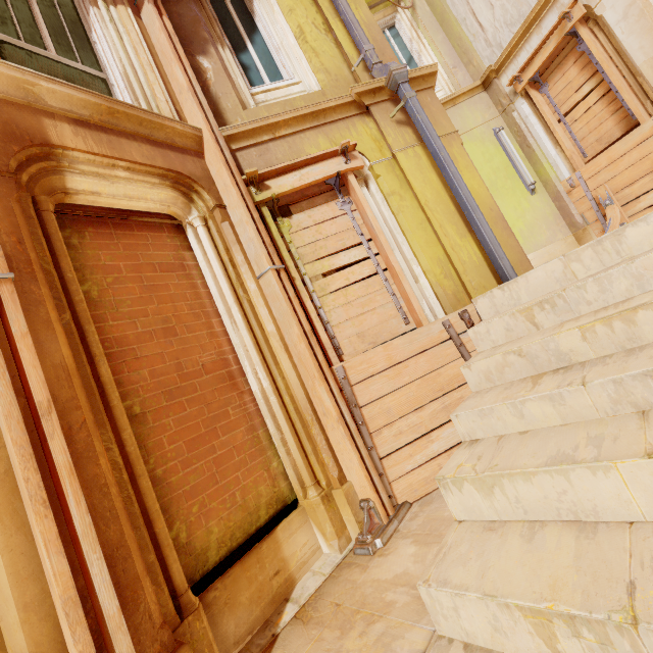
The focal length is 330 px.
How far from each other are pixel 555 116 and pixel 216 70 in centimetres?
687

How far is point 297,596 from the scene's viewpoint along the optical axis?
265 cm

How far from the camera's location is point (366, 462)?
3244 mm

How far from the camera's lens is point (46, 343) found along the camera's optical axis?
2.04 metres

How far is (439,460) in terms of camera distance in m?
3.46

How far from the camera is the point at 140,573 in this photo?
1.90 m

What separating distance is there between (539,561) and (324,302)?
300 centimetres

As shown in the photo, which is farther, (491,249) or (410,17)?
(410,17)

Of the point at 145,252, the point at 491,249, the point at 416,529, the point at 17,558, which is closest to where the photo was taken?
the point at 17,558

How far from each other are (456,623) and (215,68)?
5974 mm

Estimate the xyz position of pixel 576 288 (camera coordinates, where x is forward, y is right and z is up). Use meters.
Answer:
(2.41, 1.85, 0.28)

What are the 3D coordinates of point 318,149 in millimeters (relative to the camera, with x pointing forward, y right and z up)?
(4121, -97, 2234)

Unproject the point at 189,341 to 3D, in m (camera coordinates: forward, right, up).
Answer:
(3.20, -1.34, -0.14)

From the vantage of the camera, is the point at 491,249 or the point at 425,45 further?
the point at 425,45

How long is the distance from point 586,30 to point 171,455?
9265 millimetres

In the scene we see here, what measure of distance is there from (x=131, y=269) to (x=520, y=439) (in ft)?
11.2

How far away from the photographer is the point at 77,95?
2.79 meters

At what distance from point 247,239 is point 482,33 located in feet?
27.6

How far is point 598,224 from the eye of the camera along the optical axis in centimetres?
673

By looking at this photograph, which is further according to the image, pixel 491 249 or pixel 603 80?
pixel 603 80

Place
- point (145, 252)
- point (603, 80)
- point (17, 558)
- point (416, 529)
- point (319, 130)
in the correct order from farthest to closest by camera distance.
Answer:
point (603, 80) > point (319, 130) > point (145, 252) > point (416, 529) > point (17, 558)

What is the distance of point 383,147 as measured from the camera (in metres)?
4.26

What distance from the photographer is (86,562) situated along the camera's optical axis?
1.63 m
